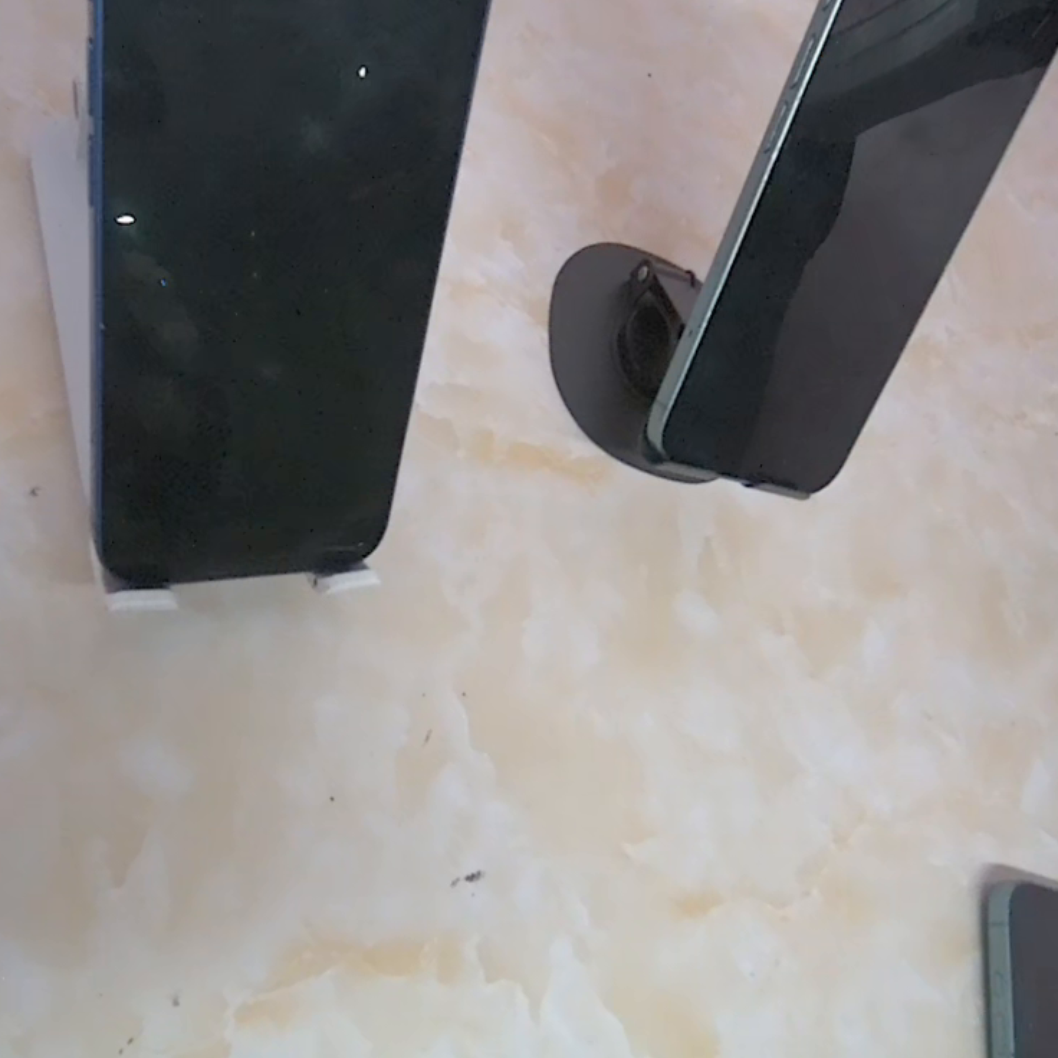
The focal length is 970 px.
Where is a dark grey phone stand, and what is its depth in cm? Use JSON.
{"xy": [623, 299], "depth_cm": 33.2}
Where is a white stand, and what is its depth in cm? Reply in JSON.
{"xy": [58, 150], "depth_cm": 25.6}
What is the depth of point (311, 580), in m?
0.260
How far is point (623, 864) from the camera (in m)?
0.276
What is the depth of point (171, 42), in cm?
16.1
